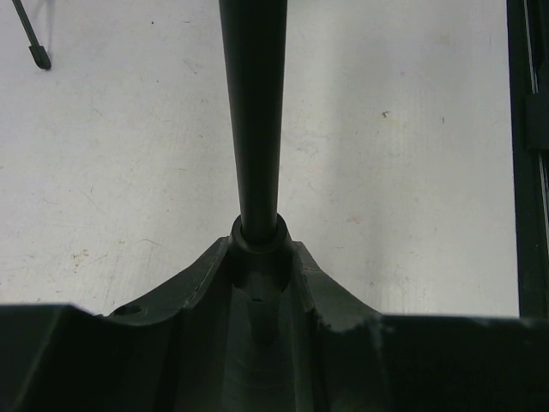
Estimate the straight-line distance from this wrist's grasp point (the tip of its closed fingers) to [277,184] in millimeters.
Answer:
59

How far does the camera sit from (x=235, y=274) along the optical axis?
128 mm

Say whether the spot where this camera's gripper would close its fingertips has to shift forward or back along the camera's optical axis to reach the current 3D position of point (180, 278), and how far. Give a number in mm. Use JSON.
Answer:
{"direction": "back", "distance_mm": 51}

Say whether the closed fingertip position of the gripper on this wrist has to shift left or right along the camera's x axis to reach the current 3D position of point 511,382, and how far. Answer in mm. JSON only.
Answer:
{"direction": "right", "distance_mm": 26}

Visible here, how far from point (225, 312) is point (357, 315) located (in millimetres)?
57

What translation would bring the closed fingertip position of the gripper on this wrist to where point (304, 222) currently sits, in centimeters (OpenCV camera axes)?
(3.1, -0.6, 12.8)

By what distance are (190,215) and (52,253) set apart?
124 millimetres

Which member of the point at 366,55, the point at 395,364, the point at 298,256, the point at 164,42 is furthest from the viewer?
the point at 164,42

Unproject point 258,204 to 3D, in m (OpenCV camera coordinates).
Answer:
(-0.004, -0.001, 0.097)

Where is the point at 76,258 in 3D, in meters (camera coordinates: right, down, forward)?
(-0.167, 0.042, 0.284)

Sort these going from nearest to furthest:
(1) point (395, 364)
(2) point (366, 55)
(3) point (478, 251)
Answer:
1. (1) point (395, 364)
2. (3) point (478, 251)
3. (2) point (366, 55)

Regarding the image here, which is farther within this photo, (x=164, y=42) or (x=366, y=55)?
(x=164, y=42)

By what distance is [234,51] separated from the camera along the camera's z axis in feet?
0.198

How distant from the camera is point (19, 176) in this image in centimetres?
31.2

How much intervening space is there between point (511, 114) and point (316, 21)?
0.664ft

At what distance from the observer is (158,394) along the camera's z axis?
0.196 ft

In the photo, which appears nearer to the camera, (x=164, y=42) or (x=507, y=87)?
(x=507, y=87)

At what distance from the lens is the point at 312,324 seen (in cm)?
6.2

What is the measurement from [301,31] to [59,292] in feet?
1.067

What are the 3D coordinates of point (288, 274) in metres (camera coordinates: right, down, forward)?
(0.006, 0.024, 0.128)

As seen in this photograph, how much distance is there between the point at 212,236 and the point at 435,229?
0.180m

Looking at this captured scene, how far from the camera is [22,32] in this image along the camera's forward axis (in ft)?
1.193

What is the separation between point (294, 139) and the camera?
0.300m

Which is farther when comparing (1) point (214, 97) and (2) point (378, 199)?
(1) point (214, 97)

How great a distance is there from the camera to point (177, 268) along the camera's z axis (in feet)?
0.902

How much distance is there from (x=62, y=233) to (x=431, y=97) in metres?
0.349

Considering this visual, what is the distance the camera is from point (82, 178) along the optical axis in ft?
1.004
